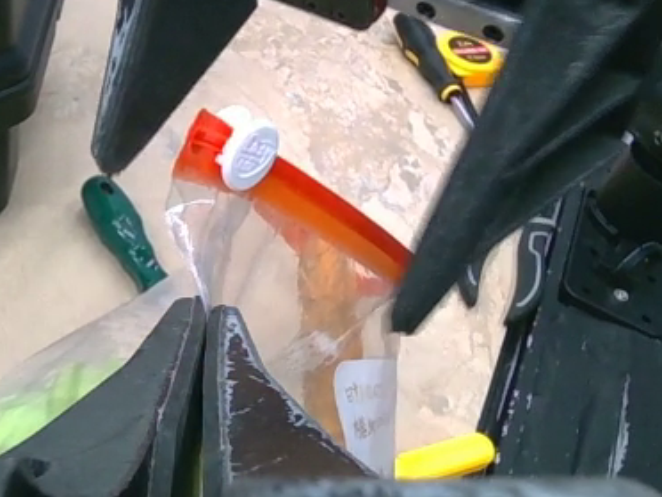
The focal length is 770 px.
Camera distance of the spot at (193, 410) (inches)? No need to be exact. 4in from the camera.
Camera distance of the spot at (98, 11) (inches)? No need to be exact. 24in from the camera.
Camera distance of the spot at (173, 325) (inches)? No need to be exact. 5in from the camera.
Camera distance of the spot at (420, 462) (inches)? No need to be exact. 16in from the camera.
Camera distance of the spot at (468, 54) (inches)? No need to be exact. 26in from the camera.
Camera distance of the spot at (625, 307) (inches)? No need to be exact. 21in from the camera.
